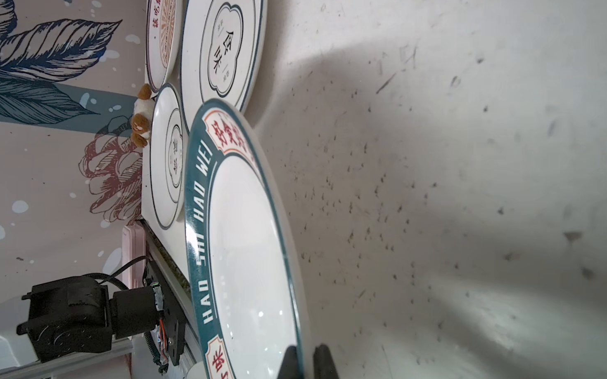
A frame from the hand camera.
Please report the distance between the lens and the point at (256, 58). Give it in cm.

17.9 centimeters.

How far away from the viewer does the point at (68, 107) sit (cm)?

57.5 centimeters.

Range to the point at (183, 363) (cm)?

35.2 centimeters.

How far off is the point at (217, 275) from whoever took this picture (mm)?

198 millimeters.

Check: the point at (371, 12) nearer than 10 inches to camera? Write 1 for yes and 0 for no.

1

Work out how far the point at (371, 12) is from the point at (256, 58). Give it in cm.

7.7 centimeters.

